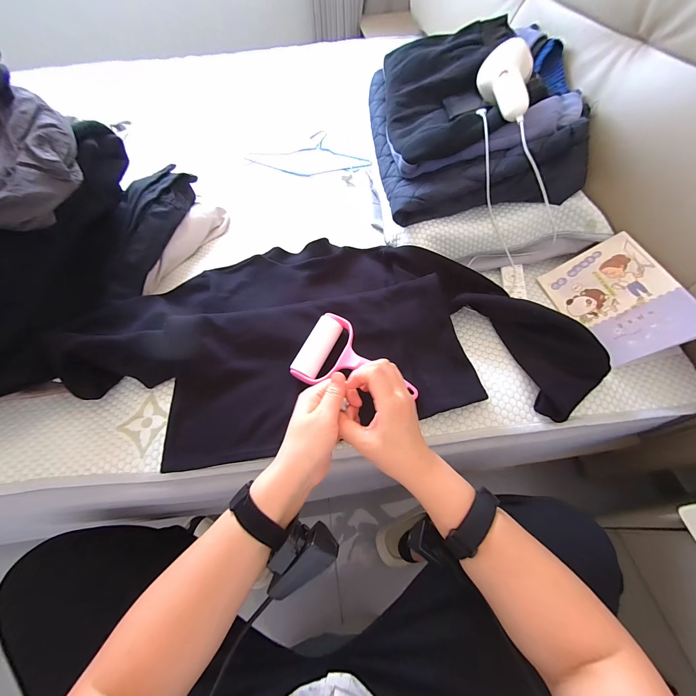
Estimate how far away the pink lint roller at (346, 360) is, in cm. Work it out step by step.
Endpoints: (310, 333), (416, 399)
Real span ≈ 19.1 cm
Span in the image = √((416 - 310)² + (399 - 333)²) = 125 px
Focal length ≈ 290 px
Depth = focal length × real span / span in the image = 290 × 19.1 / 125 = 44.3 cm
